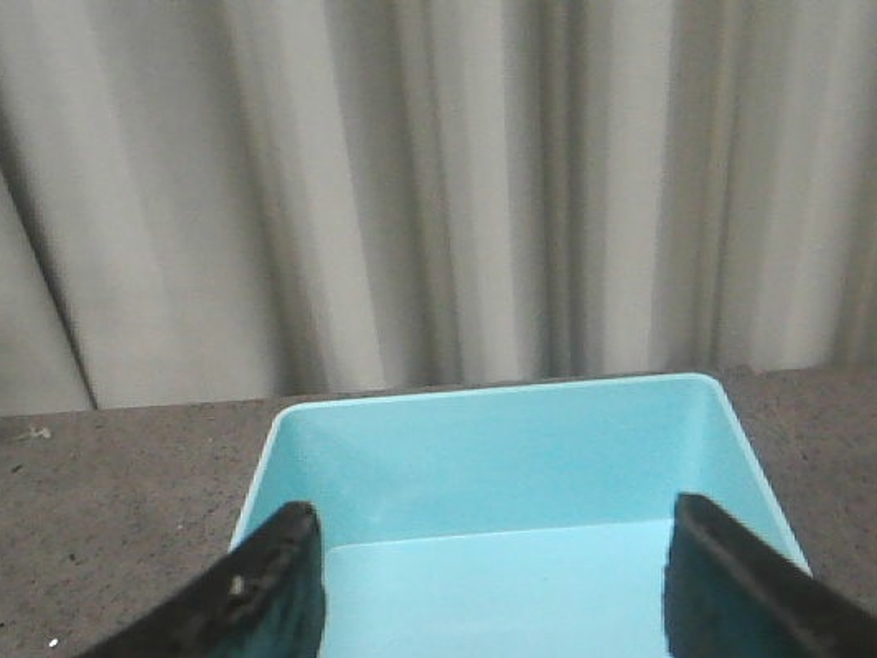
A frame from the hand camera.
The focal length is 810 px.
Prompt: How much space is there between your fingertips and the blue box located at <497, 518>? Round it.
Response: 14 inches from the fingertips.

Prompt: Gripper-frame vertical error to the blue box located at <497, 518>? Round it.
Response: It's 7 inches down.

